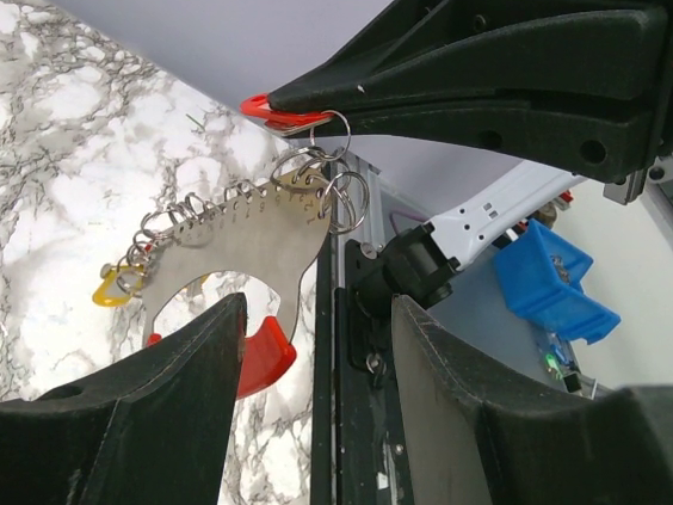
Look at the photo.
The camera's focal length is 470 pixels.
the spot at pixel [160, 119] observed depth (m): 0.575
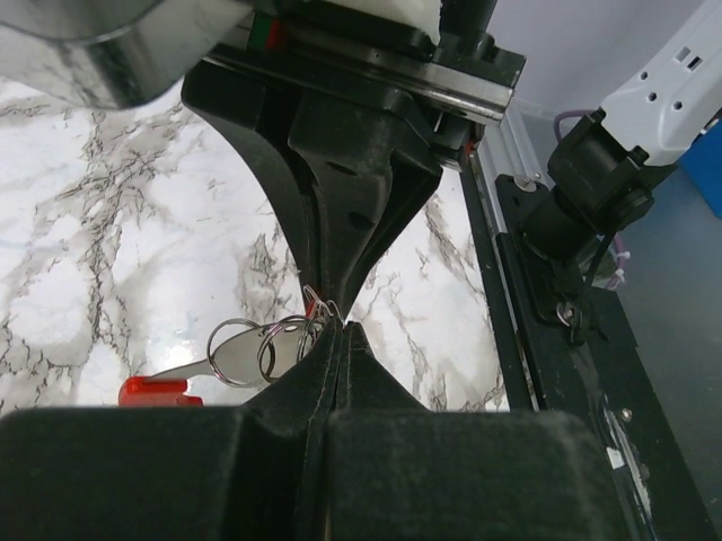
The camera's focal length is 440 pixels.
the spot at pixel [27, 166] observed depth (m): 0.340
